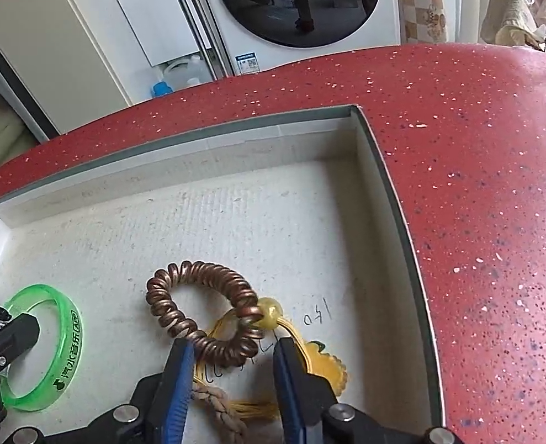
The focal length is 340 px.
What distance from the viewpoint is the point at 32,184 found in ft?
0.66

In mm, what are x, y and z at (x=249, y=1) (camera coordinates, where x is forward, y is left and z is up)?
(890, 47, 687)

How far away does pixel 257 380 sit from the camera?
12.4cm

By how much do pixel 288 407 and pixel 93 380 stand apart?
0.364 ft

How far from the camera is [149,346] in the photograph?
0.469 ft

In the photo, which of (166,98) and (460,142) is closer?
(460,142)

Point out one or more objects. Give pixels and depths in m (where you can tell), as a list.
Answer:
- red speckled counter [544, 247]
- brown coil hair tie [207, 307]
- yellow pendant [323, 363]: 0.116 m
- braided bracelet [229, 440]

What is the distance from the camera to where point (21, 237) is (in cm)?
22.2

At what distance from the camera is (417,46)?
10.85 inches

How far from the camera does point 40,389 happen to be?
122 mm

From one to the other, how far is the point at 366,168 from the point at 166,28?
1083mm

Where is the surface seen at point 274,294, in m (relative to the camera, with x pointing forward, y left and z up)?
(0.149, -0.001, -0.032)

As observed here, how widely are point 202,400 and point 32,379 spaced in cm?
11.0

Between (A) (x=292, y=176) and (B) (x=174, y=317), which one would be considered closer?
(B) (x=174, y=317)

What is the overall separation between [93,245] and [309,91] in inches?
7.70

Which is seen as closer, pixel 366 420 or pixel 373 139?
pixel 366 420

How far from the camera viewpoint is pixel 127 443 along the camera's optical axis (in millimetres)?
62

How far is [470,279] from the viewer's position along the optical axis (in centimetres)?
13.8
